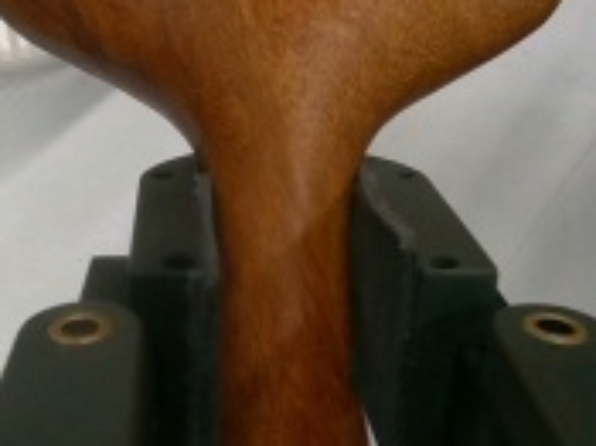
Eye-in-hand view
Query: How much farther than point (294, 331) is point (539, 120) from the camera? Give it in centimetres. Leave out the unit.
Result: 23.1
Query: Tell me which of point (444, 182) and point (352, 8) is more distant from the lens.
Result: point (444, 182)
Query: From the camera, how far is point (315, 175)? Give it in centimetres. Leave out the unit.
Result: 9.6
Query: Can you tell how far point (8, 277) is from the camera? Give it in centimetres. Leave out the unit.
Result: 23.2
Query: Can you tell how far point (505, 287) is from the camera? Give it in centimetres. Leave out the unit.
Result: 27.0
